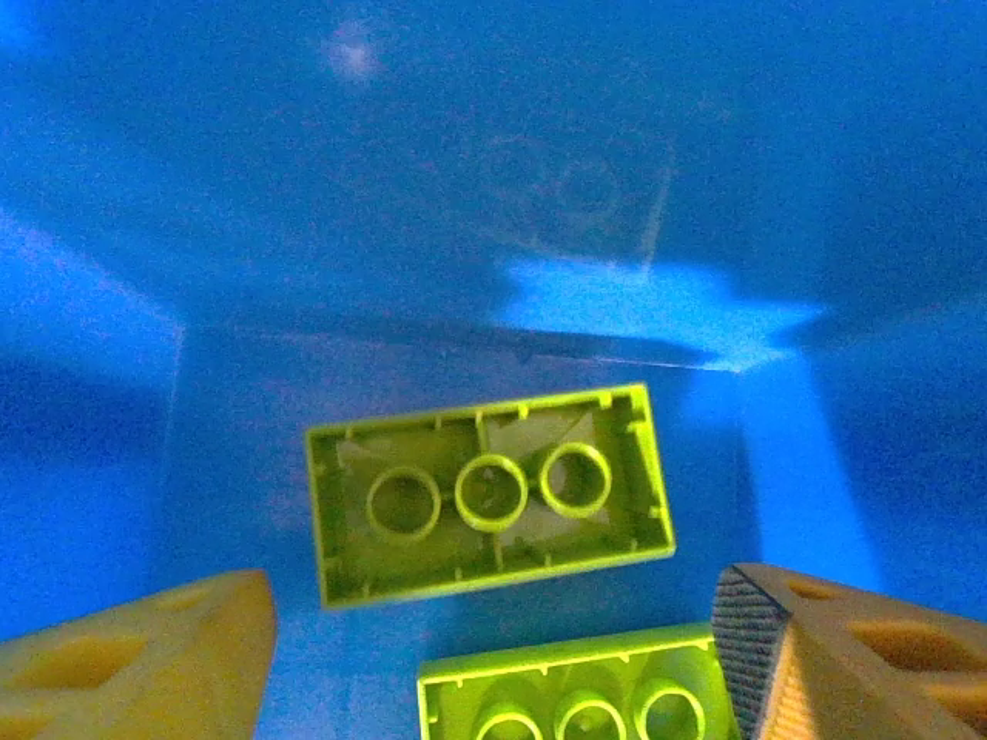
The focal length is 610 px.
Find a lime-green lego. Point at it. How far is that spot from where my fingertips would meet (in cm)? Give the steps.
Where the fingertips would meet: at (496, 600), depth ~ 9.3 cm
Lime-green lego: at (512, 492), depth ~ 11.6 cm
Ahead = object depth - fingertip depth = 11.6 - 9.3 = 2.3 cm
Right of the fingertips ~ 0.4 cm
Down from the fingertips ~ -1.2 cm
Total distance = sqrt(ahead**2 + right**2 + down**2) = sqrt(2.3**2 + 0.4**2 + (-1.2)**2) = 2.6 cm
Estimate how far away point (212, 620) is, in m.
0.074
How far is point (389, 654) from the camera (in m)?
0.125
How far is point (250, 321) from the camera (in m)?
0.126
